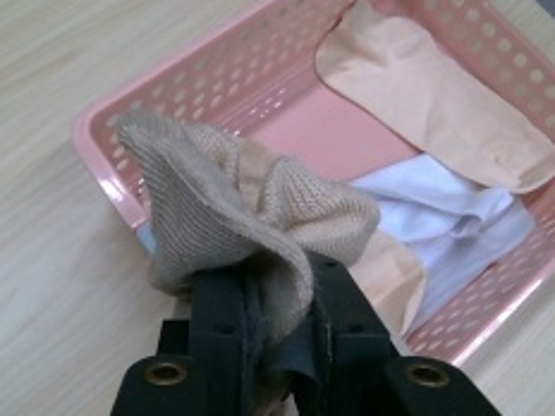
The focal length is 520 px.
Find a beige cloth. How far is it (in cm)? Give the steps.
Position in the image: (383, 65)
Edge pixels: (335, 28), (551, 178)
Size in pixels = √((551 - 335)² + (178 - 28)²) = 263 px
True size ≈ 17.9 cm
Distance = focal length × true size / size in pixels = 520 × 17.9 / 263 = 35.4 cm
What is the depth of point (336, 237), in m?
0.118
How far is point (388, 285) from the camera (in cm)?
30.7
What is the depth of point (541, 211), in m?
0.345
